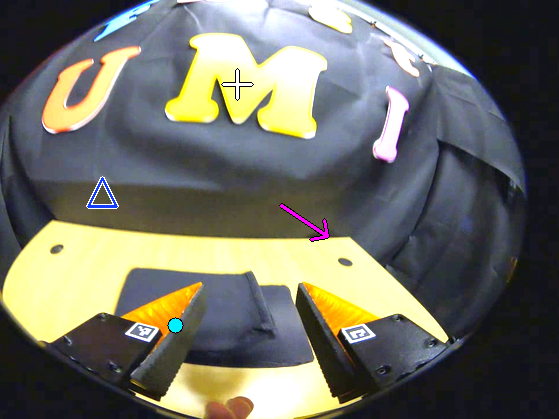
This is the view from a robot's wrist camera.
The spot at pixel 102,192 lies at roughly 0.305 m from the camera.
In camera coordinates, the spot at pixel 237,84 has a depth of 0.311 m.
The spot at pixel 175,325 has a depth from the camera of 0.070 m.
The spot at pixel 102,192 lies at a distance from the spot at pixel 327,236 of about 0.714 m.
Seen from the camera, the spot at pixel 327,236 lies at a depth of 0.643 m.
